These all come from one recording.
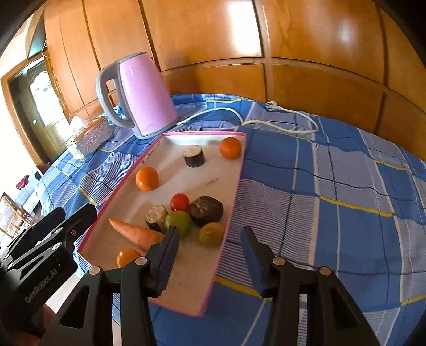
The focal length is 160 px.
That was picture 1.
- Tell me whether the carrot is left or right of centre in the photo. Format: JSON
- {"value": "left"}
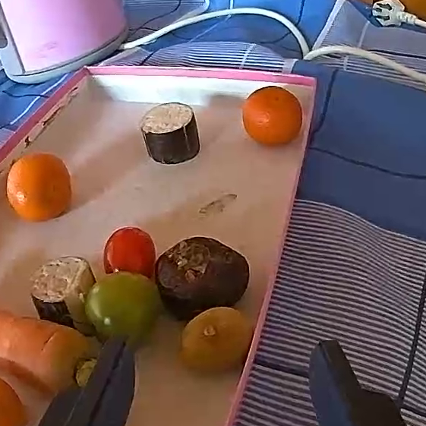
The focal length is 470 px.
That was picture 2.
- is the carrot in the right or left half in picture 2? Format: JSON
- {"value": "left"}
